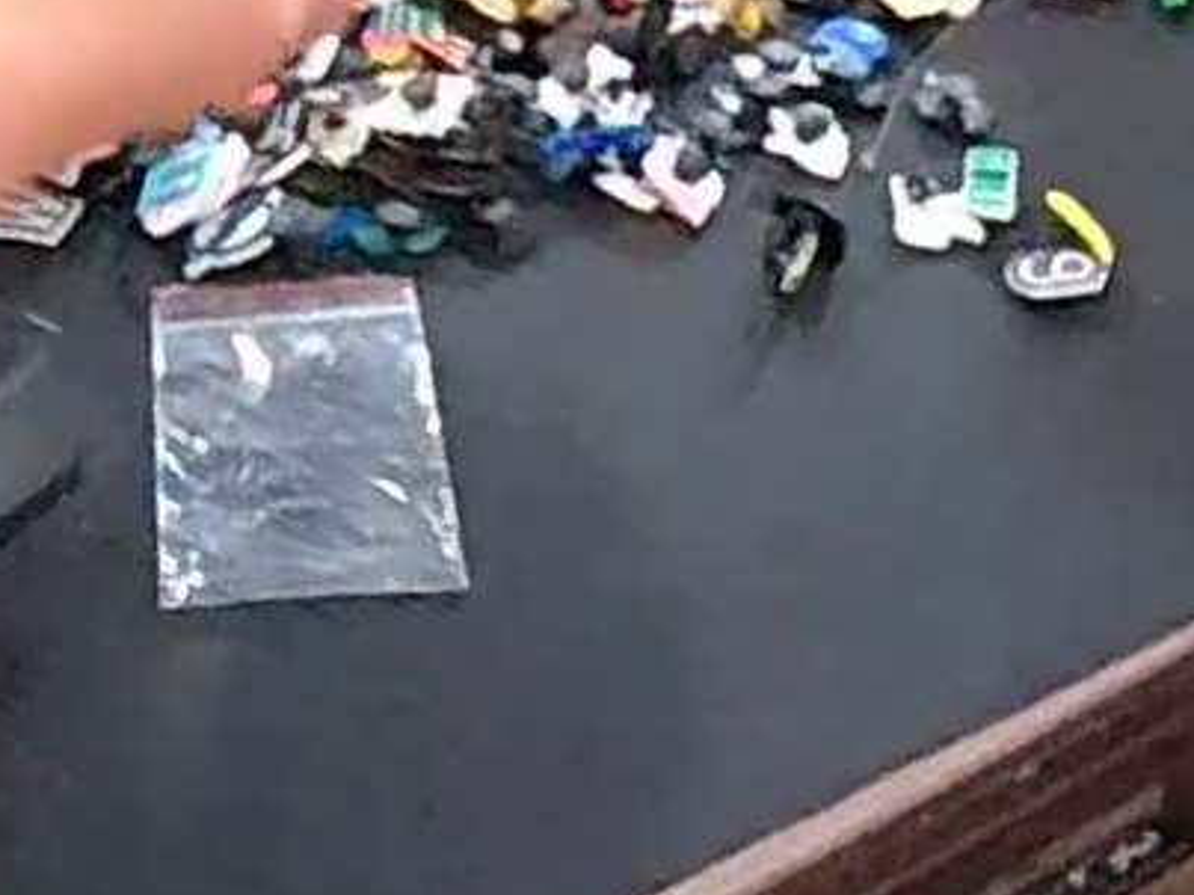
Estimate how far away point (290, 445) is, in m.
0.497
